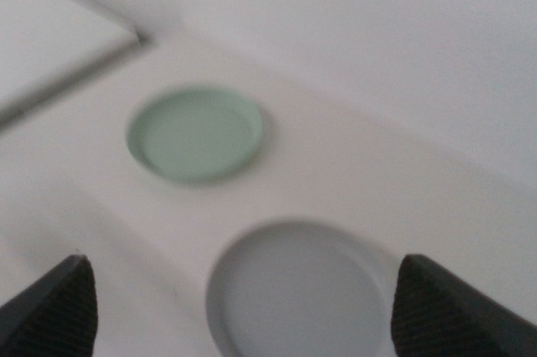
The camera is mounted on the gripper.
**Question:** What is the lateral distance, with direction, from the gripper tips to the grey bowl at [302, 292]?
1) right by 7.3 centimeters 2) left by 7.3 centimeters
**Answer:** 1

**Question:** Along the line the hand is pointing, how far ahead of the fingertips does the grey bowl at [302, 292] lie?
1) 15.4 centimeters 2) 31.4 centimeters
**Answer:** 2

